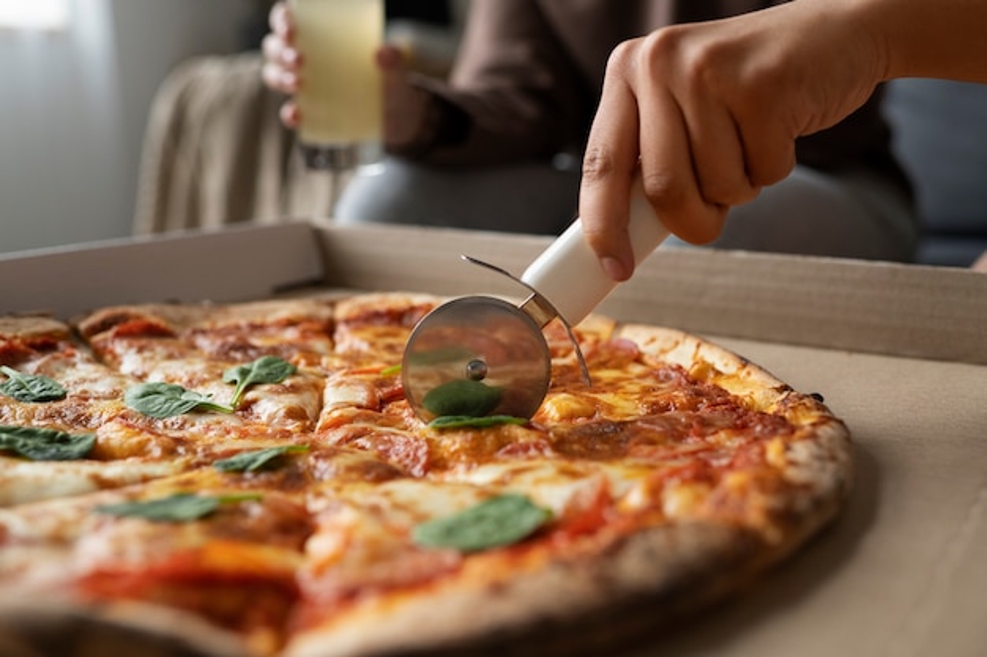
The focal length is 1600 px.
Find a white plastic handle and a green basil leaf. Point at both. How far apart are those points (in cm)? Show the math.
White plastic handle: pixel (584, 267), depth ≈ 70.9 cm
Green basil leaf: pixel (174, 506), depth ≈ 59.3 cm
Gap across the image ≈ 18.4 cm
Depth gap = 70.9 - 59.3 = 11.6 cm
Total distance = √(gap across the image² + depth gap²) = √(18.4² + 11.6²) = 21.8 cm
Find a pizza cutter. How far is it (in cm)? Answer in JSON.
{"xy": [510, 333], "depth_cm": 70.5}
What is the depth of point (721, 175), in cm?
68.6
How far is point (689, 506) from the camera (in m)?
0.599
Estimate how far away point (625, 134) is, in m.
0.700
